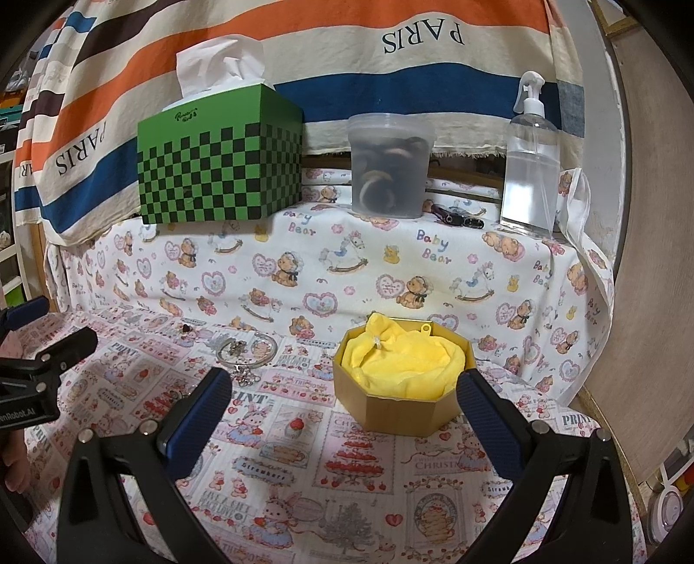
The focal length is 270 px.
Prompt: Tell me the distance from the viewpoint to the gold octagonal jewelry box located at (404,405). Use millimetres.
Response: 169 mm

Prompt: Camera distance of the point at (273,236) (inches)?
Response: 10.1 in

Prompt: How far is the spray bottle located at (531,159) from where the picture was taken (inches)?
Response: 8.6 in

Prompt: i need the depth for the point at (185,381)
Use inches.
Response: 8.5 in

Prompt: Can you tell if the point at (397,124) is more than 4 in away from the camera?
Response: Yes

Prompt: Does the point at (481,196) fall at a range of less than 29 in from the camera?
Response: Yes

